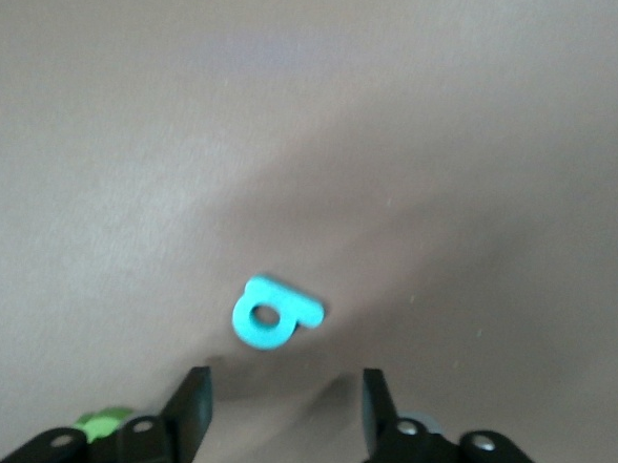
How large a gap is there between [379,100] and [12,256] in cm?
15.7

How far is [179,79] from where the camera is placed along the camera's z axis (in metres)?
0.158

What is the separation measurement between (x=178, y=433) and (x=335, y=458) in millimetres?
80

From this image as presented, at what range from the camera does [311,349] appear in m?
0.165

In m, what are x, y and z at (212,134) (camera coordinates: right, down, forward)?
(-0.037, -0.038, 0.159)

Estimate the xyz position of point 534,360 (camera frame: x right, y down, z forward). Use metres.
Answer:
(0.095, 0.055, 0.168)

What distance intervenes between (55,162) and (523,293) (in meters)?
0.195

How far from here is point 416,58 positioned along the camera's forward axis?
15.9 centimetres

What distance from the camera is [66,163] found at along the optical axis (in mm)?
159

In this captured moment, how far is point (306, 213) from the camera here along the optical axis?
6.37 inches

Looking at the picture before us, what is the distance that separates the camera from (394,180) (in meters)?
0.162

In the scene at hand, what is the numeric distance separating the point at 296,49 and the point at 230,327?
11.2 cm

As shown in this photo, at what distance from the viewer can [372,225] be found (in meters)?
0.163

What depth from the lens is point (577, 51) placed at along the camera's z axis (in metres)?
0.160

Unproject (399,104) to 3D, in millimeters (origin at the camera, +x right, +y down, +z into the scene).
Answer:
(36, -50, 160)

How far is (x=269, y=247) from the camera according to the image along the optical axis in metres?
0.162

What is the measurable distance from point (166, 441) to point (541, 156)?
0.549 ft

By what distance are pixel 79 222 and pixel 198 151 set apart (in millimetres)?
54
